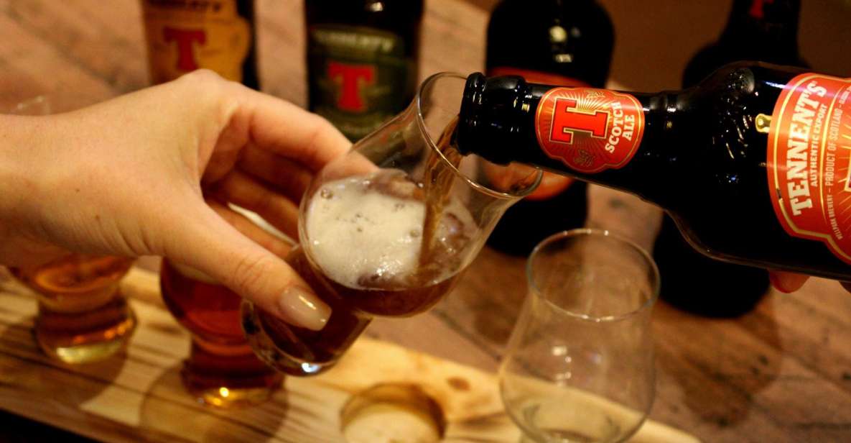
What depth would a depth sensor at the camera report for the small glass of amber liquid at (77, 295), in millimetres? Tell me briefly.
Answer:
The camera is 510 mm from the small glass of amber liquid at (77, 295).
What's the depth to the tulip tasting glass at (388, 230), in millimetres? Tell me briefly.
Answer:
Maybe 432 mm.
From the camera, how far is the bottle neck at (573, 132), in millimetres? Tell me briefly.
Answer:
Close to 395 mm.
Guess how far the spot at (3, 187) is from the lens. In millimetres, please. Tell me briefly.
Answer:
432 mm from the camera.
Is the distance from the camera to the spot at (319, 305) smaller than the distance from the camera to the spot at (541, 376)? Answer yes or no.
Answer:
yes
